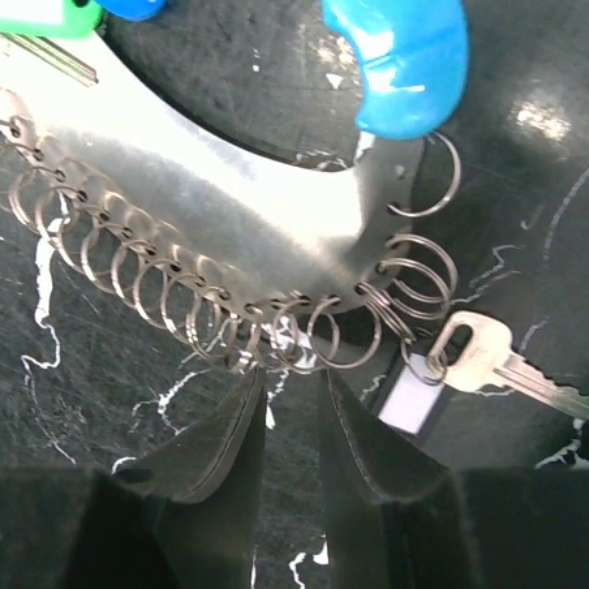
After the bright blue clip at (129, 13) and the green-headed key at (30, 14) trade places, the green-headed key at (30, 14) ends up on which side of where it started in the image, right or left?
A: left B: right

B

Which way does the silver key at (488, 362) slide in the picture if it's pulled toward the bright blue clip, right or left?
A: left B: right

A

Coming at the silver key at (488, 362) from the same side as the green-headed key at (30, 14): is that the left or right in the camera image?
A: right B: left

B

